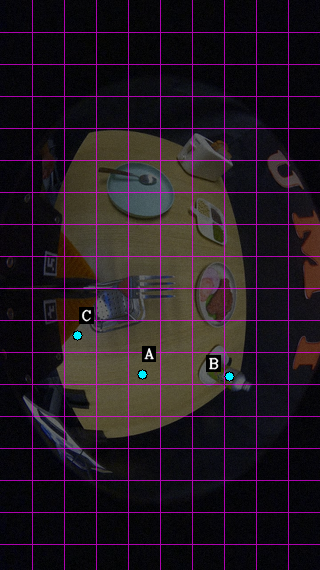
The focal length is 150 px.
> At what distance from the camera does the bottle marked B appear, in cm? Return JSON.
{"value_cm": 31.5}
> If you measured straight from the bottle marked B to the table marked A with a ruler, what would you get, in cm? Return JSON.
{"value_cm": 29.0}
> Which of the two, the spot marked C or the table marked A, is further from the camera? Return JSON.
{"value": "table marked A"}
